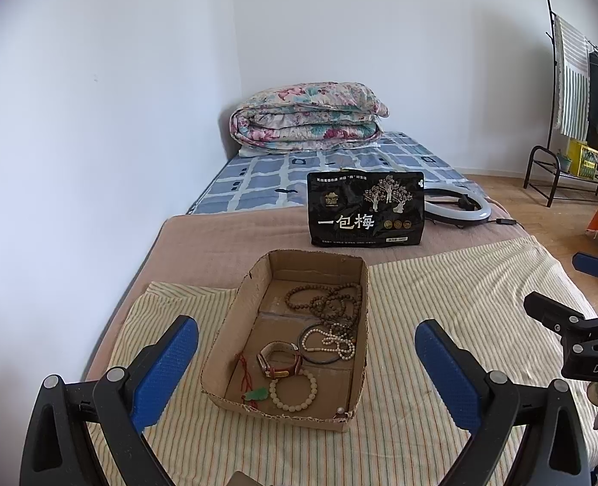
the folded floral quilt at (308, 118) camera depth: 112.4 cm.
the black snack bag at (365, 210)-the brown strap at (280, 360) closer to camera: The brown strap.
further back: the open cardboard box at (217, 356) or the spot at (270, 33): The spot at (270, 33).
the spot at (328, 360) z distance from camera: 32.0 cm.
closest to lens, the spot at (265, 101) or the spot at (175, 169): The spot at (175, 169).
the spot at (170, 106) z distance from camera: 65.1 cm.
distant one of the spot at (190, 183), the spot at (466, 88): The spot at (466, 88).
